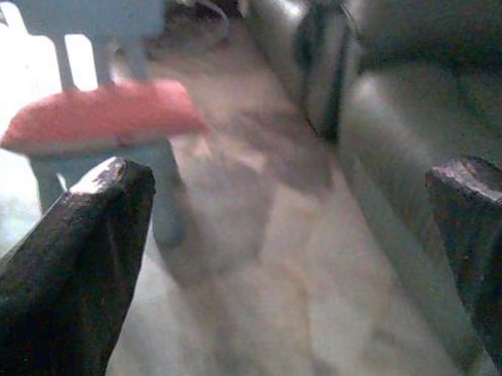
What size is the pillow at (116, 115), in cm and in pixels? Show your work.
True size ≈ 40.2 cm
Opposite edges: (5, 132), (193, 104)
Apparent size = √((193 − 5)² + (132 − 104)²) = 190 px
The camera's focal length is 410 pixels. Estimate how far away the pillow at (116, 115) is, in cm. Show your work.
Distance = focal length × true size ÷ apparent size = 410 × 40.2 ÷ 190 = 86.7 cm
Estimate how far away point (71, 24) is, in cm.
99.8
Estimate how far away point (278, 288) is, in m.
0.958
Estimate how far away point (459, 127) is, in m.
0.792
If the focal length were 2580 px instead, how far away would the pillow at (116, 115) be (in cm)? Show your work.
Distance = focal length × true size ÷ apparent size = 2580 × 40.2 ÷ 190 = 545.9 cm
